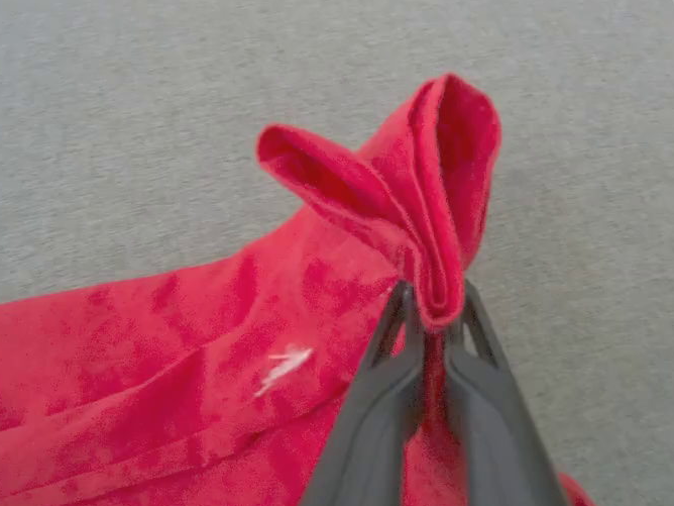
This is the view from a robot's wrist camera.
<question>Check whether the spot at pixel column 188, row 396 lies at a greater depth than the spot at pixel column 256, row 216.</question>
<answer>No.</answer>
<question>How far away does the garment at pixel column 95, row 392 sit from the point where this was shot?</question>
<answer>Measured from the camera, the garment at pixel column 95, row 392 is 0.184m away.</answer>
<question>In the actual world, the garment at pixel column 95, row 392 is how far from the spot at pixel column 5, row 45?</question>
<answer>The real-world distance between the garment at pixel column 95, row 392 and the spot at pixel column 5, row 45 is approximately 0.215m.</answer>
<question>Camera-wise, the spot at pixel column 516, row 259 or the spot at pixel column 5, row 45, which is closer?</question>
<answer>Of the two, the spot at pixel column 516, row 259 and the spot at pixel column 5, row 45, the one nearest the camera is the spot at pixel column 516, row 259.</answer>
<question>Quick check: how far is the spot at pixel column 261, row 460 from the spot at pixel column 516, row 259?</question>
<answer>Going straight from the spot at pixel column 261, row 460 to the spot at pixel column 516, row 259 covers 0.114m.</answer>
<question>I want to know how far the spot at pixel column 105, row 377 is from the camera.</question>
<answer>The distance between the lens and the spot at pixel column 105, row 377 is 0.185m.</answer>
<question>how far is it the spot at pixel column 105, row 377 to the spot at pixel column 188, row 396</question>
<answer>The Euclidean distance from the spot at pixel column 105, row 377 to the spot at pixel column 188, row 396 measures 0.032m.</answer>
